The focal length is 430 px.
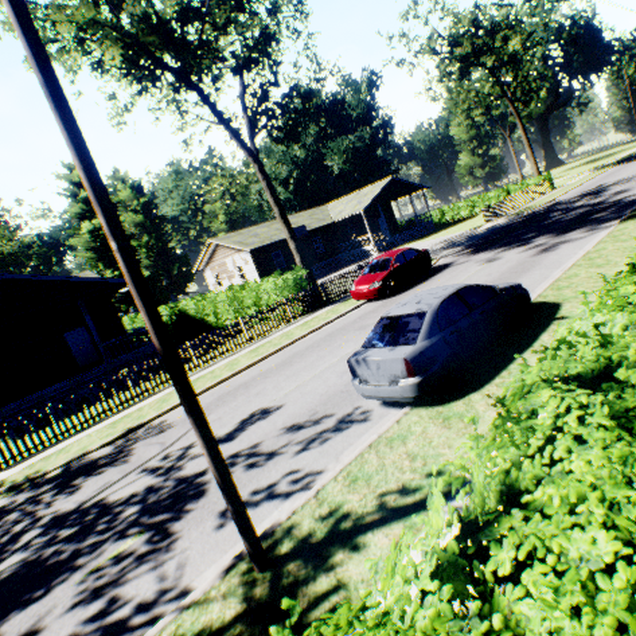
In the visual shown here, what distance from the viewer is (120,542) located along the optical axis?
7.50 metres

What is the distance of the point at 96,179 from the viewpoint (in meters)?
4.46

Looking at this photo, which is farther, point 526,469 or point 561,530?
point 526,469

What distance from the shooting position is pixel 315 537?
17.9 ft

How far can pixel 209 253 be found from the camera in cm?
4411

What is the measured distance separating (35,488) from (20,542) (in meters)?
3.10

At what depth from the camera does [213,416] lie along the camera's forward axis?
1198 cm

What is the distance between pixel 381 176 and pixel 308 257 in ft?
77.1

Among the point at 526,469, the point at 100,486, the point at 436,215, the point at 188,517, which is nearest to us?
the point at 526,469

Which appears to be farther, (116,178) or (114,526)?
(116,178)

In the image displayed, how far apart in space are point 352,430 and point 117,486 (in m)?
5.39

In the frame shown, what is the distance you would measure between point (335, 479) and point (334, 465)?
614 millimetres

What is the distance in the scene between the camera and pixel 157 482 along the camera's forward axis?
363 inches

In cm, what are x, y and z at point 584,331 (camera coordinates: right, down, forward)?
(203, 10, 308)

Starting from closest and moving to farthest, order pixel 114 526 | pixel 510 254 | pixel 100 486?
pixel 114 526, pixel 100 486, pixel 510 254

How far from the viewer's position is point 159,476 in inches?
372

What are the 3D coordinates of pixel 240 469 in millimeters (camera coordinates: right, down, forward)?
(-1381, 2760, 8293)

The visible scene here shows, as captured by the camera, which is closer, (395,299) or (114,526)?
(114,526)

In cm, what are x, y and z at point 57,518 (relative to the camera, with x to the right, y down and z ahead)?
(-512, 394, 943)

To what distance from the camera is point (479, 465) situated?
252cm

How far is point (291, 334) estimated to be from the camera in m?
18.3

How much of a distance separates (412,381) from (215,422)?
19.8 feet

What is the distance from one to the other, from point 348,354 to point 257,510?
645 cm
